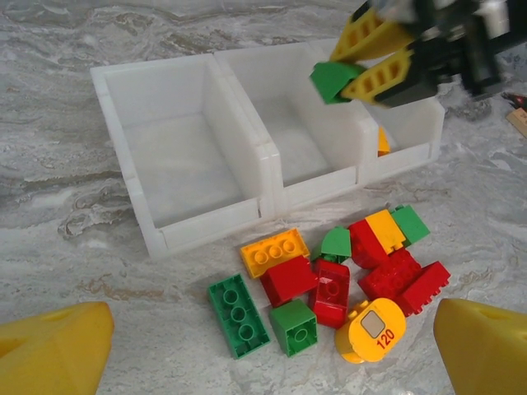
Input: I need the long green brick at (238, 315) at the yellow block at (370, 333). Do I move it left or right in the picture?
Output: right
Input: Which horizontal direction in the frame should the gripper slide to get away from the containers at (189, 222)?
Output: right
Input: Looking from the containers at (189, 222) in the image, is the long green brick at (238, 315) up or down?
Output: down
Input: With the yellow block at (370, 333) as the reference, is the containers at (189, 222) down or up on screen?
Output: up
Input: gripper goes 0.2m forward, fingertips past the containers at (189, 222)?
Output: Yes
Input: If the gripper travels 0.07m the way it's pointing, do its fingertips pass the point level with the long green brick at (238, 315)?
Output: No
